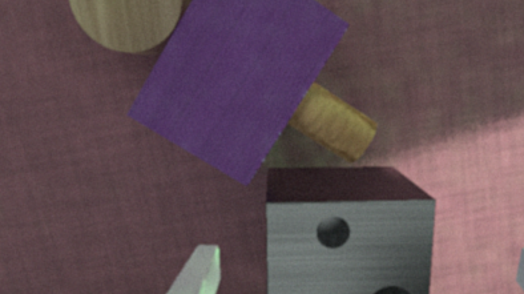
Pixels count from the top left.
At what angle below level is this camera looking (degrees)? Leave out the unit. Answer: 80
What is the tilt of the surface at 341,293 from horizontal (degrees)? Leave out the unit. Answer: 0
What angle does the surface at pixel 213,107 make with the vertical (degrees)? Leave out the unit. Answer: 90
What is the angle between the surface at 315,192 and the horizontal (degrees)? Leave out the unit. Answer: 90
